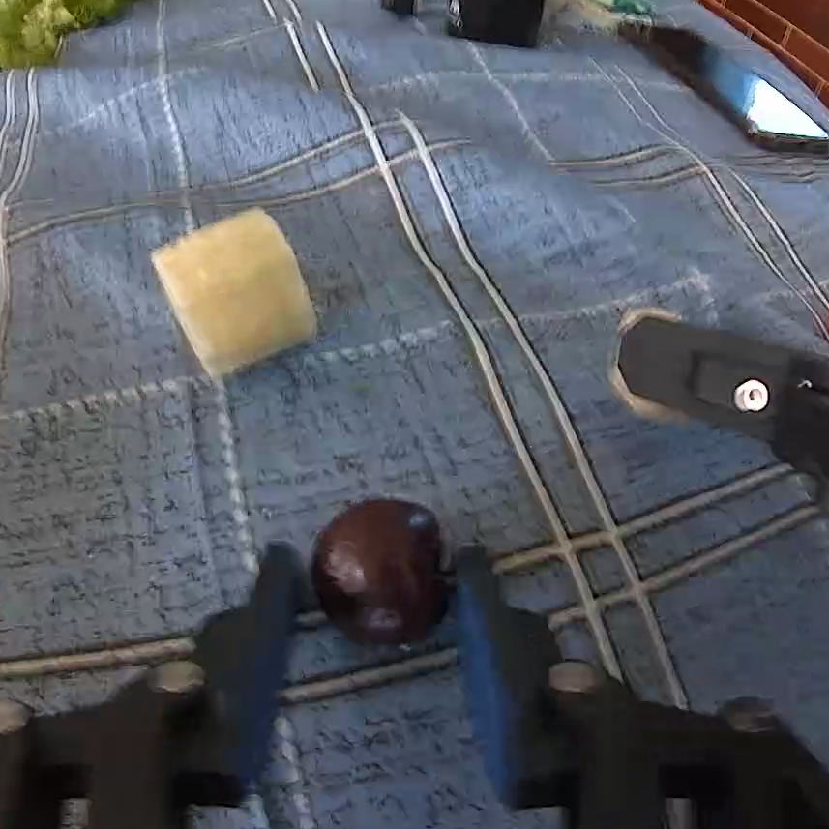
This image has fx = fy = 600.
Input: After rotating the frame by 180°, which direction from the pale cob chunk, right or left, would you look to find the dark purple plum?
Output: Left
Input: Suppose the frame were flipped horizontally; would the dark purple plum then be leftward of the pale cob chunk?
Output: Yes
Input: Cropping away the upper part of the picture bit by bit, which of the dark purple plum or the pale cob chunk is the last to remain?
Output: The dark purple plum
